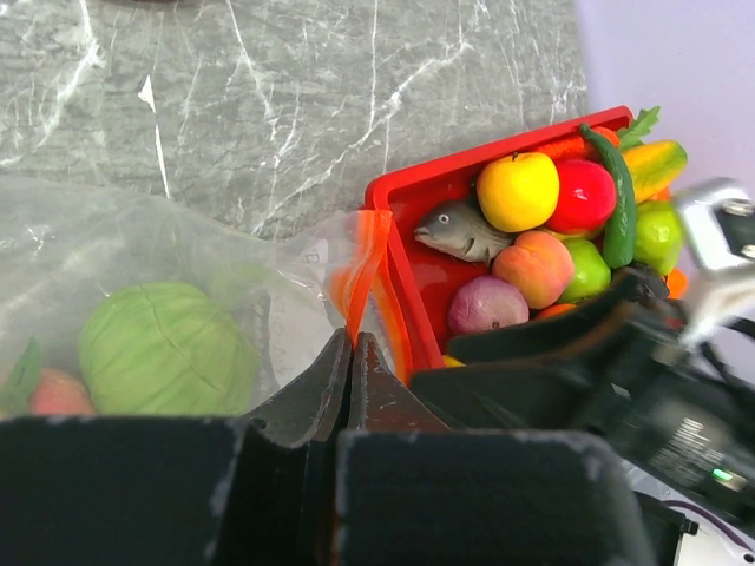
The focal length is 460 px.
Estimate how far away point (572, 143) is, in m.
0.504
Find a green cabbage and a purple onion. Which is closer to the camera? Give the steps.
Green cabbage: at (161, 350), depth ≈ 29.9 cm
Purple onion: at (488, 303), depth ≈ 43.2 cm
Comparison: 29.9 < 43.2
Answer: green cabbage
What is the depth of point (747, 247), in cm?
19.2
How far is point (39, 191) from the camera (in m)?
0.295
